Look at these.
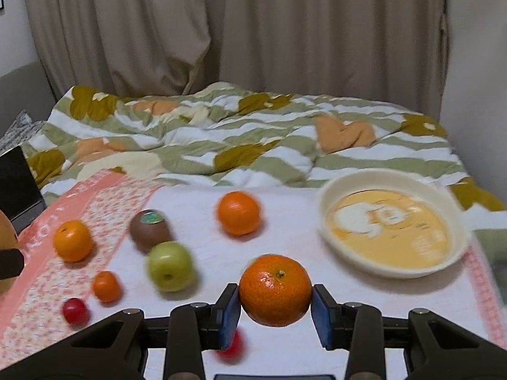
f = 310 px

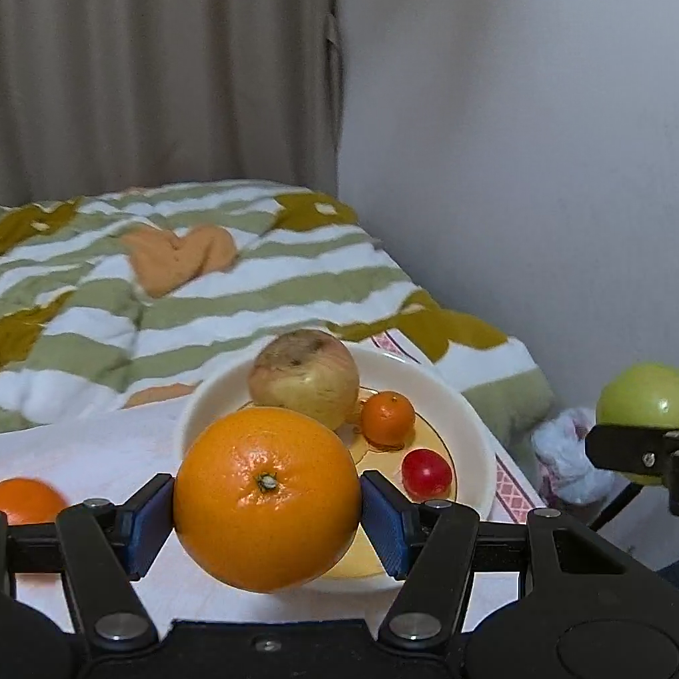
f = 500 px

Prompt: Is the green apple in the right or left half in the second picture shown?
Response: Right.

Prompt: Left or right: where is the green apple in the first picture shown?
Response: Left.

